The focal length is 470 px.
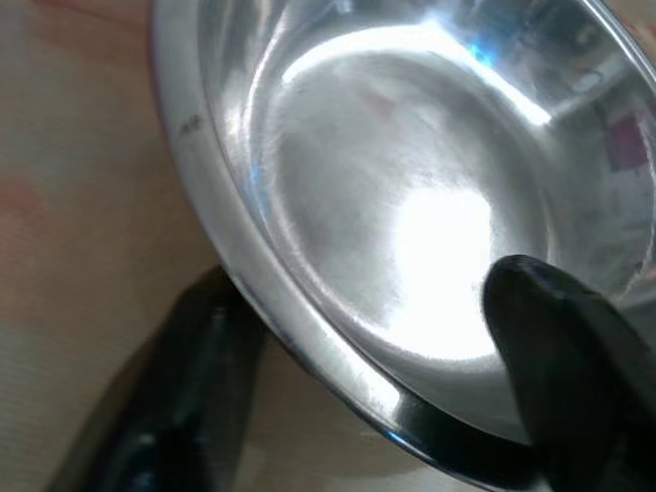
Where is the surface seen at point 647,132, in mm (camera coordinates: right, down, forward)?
(118, -42, 168)

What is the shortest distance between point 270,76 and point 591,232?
4.93 inches

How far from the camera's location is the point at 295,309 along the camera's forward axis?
7.0cm

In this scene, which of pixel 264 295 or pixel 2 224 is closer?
pixel 264 295

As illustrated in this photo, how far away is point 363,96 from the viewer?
5.92 inches

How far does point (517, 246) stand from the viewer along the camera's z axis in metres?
0.162

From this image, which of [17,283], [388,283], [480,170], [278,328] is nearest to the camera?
[278,328]

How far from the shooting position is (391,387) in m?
0.075

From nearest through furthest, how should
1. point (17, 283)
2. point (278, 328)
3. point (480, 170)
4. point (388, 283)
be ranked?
point (278, 328) → point (17, 283) → point (388, 283) → point (480, 170)

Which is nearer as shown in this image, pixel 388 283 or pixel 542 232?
pixel 388 283

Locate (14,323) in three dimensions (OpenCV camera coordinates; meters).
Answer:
(-0.059, 0.015, 0.090)

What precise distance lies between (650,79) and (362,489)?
0.176 m

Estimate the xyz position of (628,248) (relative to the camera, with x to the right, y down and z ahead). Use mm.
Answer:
(106, 1, 161)

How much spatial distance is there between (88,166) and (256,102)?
45 mm

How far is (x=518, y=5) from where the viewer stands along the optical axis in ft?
0.552

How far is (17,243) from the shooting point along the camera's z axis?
0.096 m

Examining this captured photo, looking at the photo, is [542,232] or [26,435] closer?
[26,435]

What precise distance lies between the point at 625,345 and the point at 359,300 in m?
0.066

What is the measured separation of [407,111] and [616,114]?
83 mm

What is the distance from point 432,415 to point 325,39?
117mm

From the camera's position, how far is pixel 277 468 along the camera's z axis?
0.094m

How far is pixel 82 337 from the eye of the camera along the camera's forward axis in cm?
9.4

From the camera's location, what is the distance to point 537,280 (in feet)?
0.274
